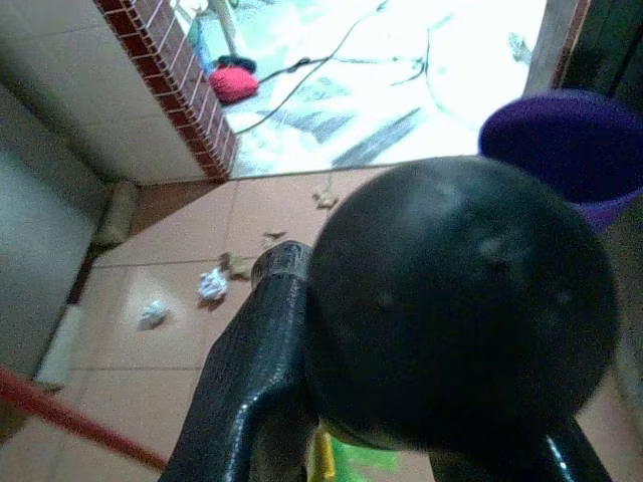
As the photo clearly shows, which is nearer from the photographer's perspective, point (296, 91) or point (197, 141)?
point (197, 141)

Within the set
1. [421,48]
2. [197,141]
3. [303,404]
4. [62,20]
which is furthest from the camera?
[421,48]

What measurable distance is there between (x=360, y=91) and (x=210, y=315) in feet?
2.834

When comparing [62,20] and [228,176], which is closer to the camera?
[62,20]

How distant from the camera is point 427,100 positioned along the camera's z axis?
4.166 ft

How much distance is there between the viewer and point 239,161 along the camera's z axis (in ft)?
4.237

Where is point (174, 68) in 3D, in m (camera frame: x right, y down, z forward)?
(-0.353, -0.397, 0.980)

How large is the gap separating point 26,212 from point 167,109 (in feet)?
1.325

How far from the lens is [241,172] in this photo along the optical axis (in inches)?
49.65

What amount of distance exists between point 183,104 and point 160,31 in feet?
0.553

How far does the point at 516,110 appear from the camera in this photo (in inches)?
31.63

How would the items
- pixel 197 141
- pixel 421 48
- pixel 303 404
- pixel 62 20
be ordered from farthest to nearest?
pixel 421 48
pixel 197 141
pixel 62 20
pixel 303 404

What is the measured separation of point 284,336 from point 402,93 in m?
1.361

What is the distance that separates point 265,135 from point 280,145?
0.077 metres

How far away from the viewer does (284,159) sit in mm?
1256

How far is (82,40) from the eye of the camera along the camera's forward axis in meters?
0.918

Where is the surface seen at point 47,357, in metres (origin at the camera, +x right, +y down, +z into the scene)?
(-0.637, 0.289, 0.949)

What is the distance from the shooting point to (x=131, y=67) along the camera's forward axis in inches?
37.79

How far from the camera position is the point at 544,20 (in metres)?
0.981

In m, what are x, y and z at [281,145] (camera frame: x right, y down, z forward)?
(-0.125, -0.282, 1.296)

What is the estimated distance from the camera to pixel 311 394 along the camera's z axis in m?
0.062

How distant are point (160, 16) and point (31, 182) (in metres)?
0.487

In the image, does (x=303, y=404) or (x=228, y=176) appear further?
(x=228, y=176)
